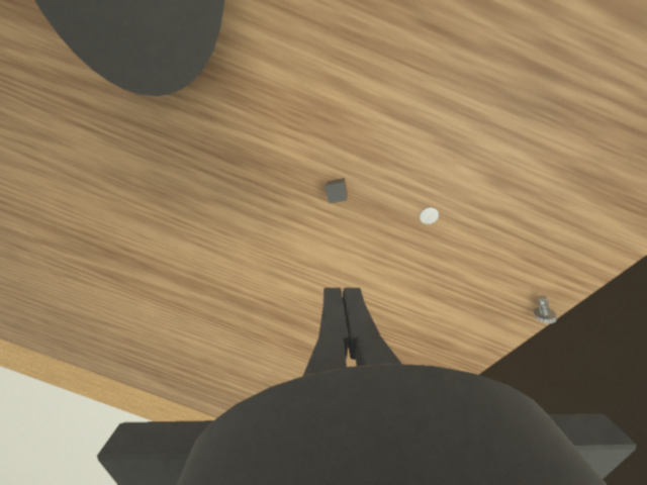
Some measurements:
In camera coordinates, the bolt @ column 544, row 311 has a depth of 25.0 centimeters.
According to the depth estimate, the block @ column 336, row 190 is 21.6 centimeters from the camera.
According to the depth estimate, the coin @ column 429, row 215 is 23.0 centimeters from the camera.
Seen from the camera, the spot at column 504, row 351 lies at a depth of 30.5 centimeters.
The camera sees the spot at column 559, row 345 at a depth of 48.2 centimeters.
